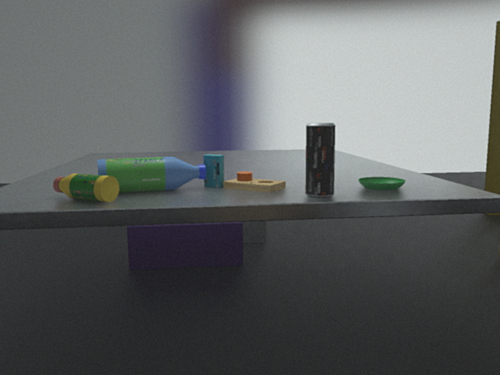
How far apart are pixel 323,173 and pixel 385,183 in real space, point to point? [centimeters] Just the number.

15

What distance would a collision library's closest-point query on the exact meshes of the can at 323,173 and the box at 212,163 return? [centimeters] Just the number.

19

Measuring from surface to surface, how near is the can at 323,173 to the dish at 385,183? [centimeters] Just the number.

9

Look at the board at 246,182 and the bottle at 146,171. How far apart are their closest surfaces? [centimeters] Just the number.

4

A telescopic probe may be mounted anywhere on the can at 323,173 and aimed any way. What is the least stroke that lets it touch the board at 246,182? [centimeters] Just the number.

7

